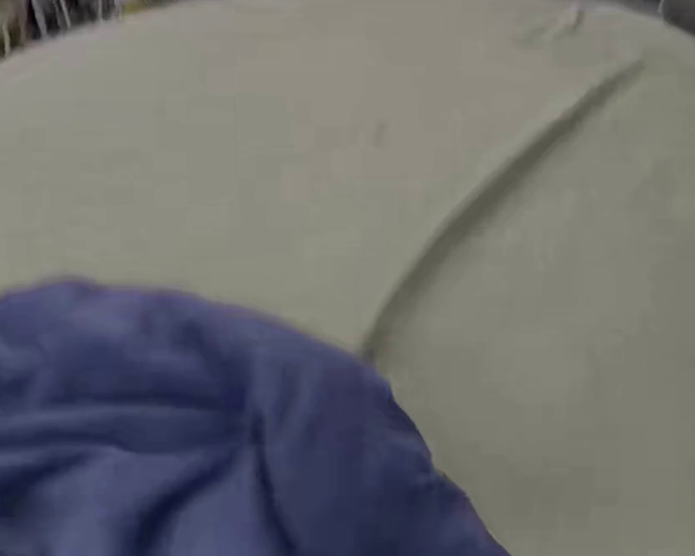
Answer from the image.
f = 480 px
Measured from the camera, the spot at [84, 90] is 21.7 inches away.
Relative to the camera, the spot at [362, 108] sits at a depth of 15.7 inches.
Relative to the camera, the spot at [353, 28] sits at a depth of 24.0 inches.
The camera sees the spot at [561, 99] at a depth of 16.5 inches.
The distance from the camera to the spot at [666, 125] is 15.6 inches.
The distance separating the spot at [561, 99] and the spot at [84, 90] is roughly 22.2 inches.
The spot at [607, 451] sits 6.6 inches from the camera.
